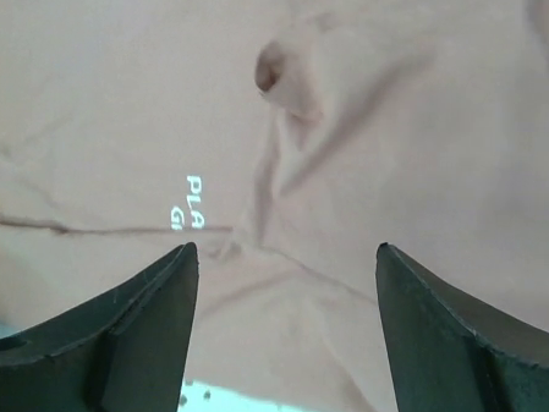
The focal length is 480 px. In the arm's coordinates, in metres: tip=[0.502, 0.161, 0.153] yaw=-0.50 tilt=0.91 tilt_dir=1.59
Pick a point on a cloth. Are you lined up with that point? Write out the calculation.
Cloth: pixel (306, 81)
Going straight down, the gripper lands at: (422, 204)
Offset right in the image ~ -0.071 m
Offset up in the image ~ 0.070 m
Image right, in the arm's axes = (cos(yaw), sin(yaw)) = (cos(-0.50), sin(-0.50)) = (0.878, -0.479)
Image up, in the arm's axes = (-sin(yaw), cos(yaw)) = (0.479, 0.878)
Move = offset right * image right + offset up * image up = -0.071 * (0.878, -0.479) + 0.070 * (0.479, 0.878) = (-0.029, 0.095) m
Goal = tip + move = (0.502, 0.161) + (-0.029, 0.095) = (0.473, 0.256) m
Length of the move = sqrt((-0.029)**2 + 0.095**2) = 0.099 m
Lined up (within 0.02 m)? 0.099 >= 0.02, so no
